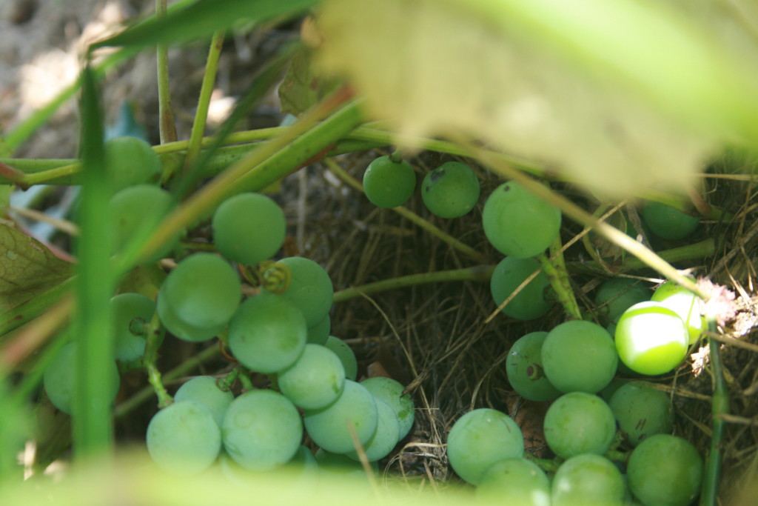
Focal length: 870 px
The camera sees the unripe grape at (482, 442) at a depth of 15 cm.
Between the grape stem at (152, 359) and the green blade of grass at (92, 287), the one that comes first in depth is the green blade of grass.
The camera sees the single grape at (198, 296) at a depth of 14 cm.
